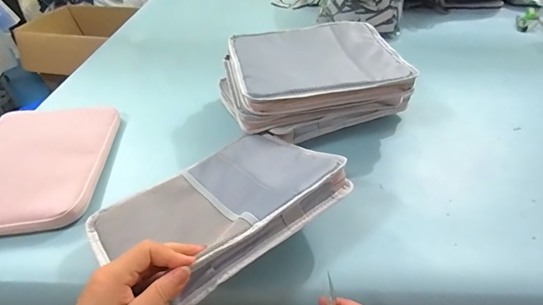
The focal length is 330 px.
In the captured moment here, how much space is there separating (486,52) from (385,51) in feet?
1.244

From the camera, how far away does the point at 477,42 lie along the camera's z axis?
841mm

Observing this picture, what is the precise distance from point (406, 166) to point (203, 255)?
36.2 centimetres

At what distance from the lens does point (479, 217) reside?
445mm

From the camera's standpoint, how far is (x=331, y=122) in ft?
1.835

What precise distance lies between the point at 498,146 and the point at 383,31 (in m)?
0.458

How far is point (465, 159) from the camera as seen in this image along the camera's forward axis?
527 millimetres

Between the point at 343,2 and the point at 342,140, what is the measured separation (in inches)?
19.29

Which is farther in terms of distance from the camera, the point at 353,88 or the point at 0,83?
the point at 0,83

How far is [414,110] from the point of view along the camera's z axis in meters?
0.638

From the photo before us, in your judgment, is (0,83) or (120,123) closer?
(120,123)

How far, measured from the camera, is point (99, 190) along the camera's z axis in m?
0.508

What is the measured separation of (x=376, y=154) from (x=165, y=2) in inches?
38.50

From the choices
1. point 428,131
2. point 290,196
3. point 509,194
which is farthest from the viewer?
point 428,131

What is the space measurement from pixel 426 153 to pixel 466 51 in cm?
42.2

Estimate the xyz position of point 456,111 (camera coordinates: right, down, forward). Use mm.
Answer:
(352, -78, 628)

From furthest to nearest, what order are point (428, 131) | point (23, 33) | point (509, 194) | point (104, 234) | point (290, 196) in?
point (23, 33)
point (428, 131)
point (509, 194)
point (104, 234)
point (290, 196)

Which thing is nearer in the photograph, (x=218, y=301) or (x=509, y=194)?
(x=218, y=301)

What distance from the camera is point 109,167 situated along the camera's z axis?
547 millimetres

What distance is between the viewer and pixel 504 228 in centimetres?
42.8

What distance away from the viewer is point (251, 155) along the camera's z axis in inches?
19.39

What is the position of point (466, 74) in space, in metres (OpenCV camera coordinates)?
(0.429, -0.171, 0.728)

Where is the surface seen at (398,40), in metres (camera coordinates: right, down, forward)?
(0.332, -0.294, 0.866)
